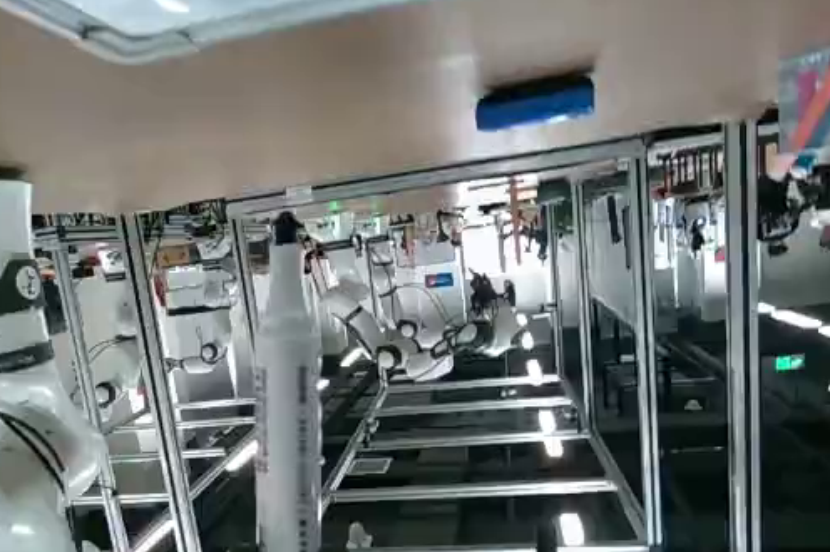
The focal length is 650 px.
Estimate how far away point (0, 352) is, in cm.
69.9
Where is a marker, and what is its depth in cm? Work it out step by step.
Location: (286, 342)
Endpoints: (256, 486), (320, 486)
Span in the image = 320 - 256 = 64 px
Actual span ≈ 1.4 cm
Distance from the camera = focal length × actual span / span in the image = 650 × 1.4 / 64 = 14.2 cm
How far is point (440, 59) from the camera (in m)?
0.47
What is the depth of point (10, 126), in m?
0.49
